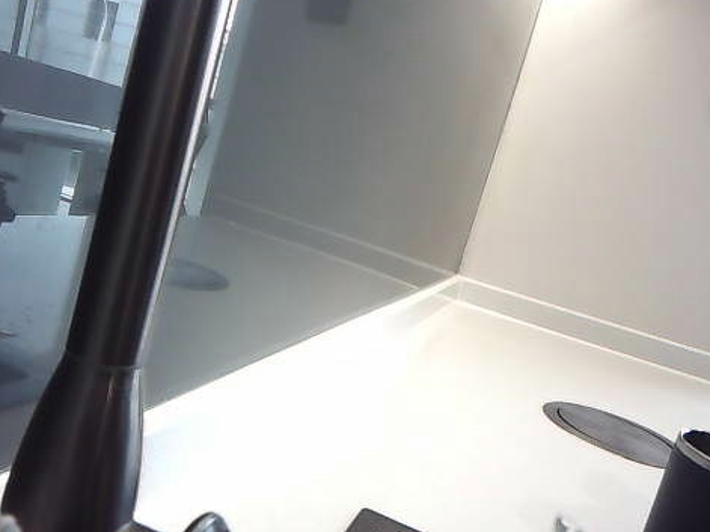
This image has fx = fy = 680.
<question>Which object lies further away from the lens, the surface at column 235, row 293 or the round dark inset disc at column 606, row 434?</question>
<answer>The round dark inset disc at column 606, row 434</answer>
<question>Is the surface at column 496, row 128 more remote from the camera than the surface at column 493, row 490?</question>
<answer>Yes</answer>
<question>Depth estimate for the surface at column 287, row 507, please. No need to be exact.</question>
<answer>Around 45 centimetres</answer>
